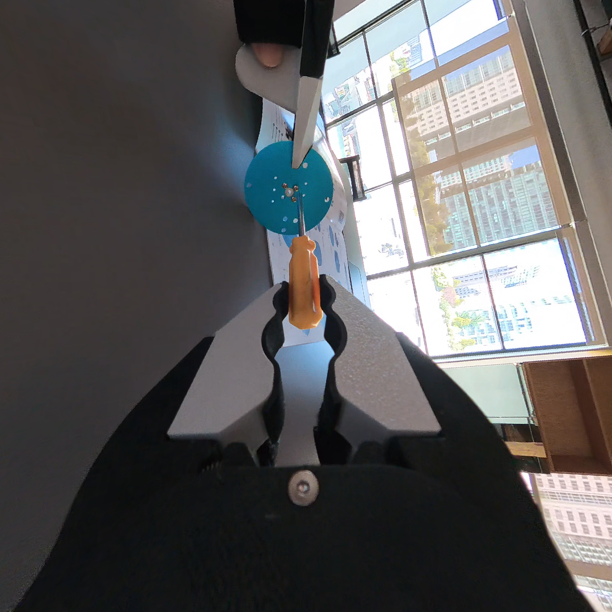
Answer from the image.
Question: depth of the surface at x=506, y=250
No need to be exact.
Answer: The camera is 299 centimetres from the surface at x=506, y=250.

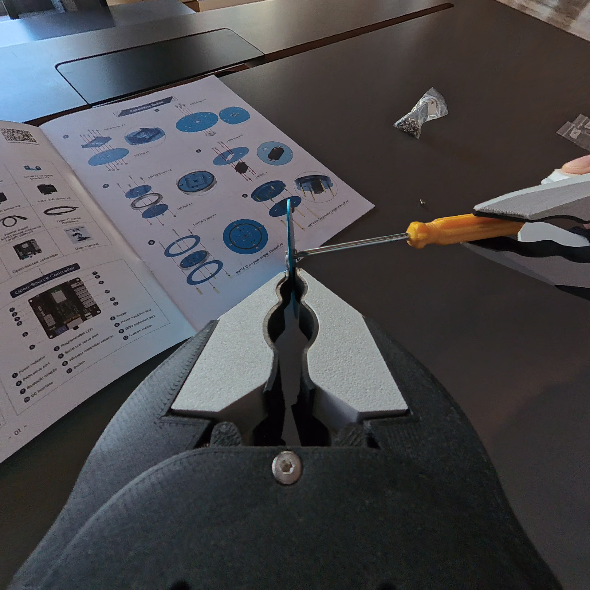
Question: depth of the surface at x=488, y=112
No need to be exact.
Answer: The camera is 37 centimetres from the surface at x=488, y=112.

